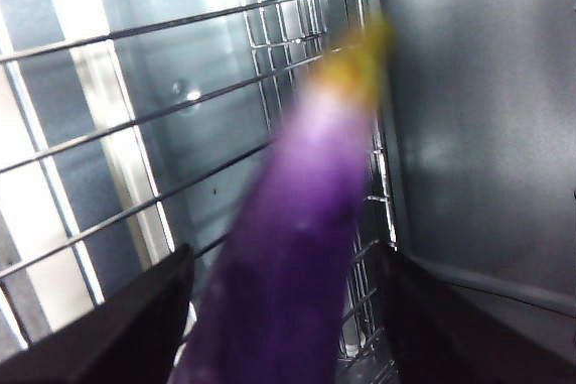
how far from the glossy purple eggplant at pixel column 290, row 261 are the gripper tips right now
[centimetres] Around 0.2 centimetres to the glossy purple eggplant at pixel column 290, row 261.
